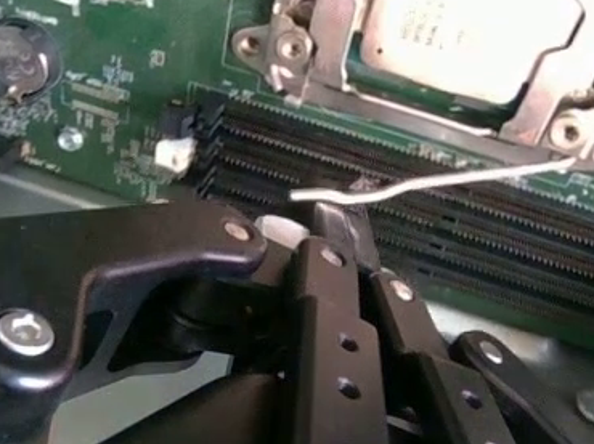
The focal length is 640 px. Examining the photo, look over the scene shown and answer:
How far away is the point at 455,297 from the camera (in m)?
0.197

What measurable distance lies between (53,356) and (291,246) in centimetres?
6.4

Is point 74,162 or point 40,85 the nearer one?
point 40,85

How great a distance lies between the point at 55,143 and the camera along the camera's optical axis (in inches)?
7.98

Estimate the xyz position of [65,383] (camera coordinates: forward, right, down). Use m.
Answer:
(0.068, -0.026, 0.018)

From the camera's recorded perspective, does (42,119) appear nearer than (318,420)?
No

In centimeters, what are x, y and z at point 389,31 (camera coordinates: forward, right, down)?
(14.9, 2.1, -4.4)

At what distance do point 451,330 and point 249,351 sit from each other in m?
0.106

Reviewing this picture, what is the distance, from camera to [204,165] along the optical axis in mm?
184

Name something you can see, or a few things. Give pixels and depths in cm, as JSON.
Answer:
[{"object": "coin battery", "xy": [18, 53], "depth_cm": 18.0}, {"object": "cpu cover", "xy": [309, 23], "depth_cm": 15.6}, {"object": "thin silver locking lever", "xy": [455, 180], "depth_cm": 17.2}]

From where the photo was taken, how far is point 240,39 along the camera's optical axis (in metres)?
0.166

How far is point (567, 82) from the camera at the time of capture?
14.7cm

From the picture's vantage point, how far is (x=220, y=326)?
4.31 inches

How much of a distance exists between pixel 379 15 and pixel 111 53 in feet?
0.256

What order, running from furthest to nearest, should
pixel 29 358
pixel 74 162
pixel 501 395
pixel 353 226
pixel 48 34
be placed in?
pixel 74 162
pixel 48 34
pixel 353 226
pixel 501 395
pixel 29 358

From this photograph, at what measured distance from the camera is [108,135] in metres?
0.196

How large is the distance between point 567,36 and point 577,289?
75 mm

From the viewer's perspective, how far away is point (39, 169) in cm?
21.1
